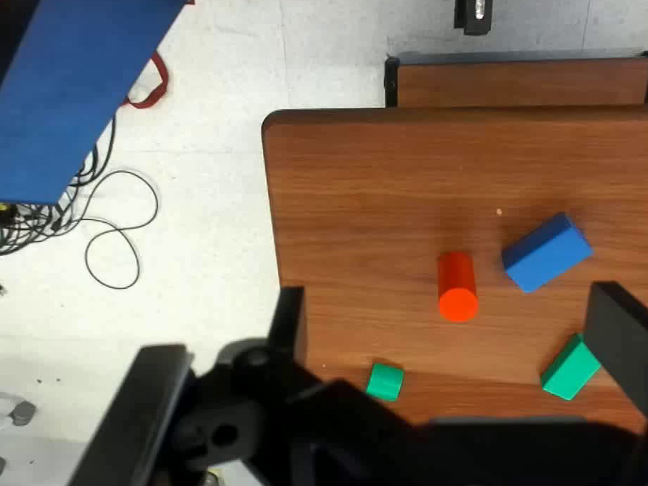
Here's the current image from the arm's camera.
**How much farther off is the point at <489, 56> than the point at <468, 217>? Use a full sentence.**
Subtracting the depth of the point at <468, 217> from that of the point at <489, 56> gives 0.617 m.

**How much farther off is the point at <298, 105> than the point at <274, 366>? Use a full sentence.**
Subtracting the depth of the point at <274, 366> from that of the point at <298, 105> gives 1.064 m.

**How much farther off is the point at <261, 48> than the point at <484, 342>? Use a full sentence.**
Subtracting the depth of the point at <484, 342> from that of the point at <261, 48> gives 0.675 m.

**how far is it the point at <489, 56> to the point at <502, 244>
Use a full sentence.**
Between the point at <489, 56> and the point at <502, 244>, the distance is 0.744 m.

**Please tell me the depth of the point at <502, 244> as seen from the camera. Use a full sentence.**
From where the picture was taken, the point at <502, 244> is about 0.418 m away.

